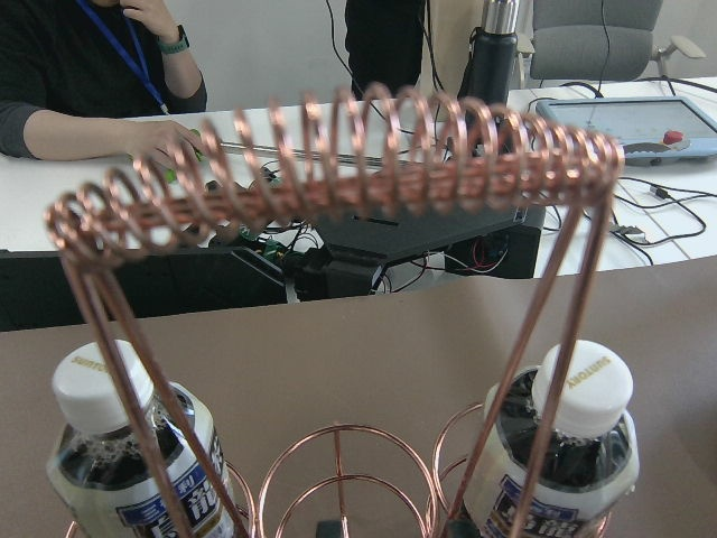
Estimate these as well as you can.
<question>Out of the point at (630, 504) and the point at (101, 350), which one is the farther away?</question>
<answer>point at (630, 504)</answer>
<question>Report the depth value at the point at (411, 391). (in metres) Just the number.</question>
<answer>0.43</answer>
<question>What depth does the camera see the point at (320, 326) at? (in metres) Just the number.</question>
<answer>0.49</answer>
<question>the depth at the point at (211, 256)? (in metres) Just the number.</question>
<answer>0.50</answer>
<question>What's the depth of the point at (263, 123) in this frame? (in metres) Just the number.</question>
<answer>1.04</answer>
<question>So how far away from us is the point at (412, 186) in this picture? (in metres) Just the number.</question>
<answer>0.08</answer>
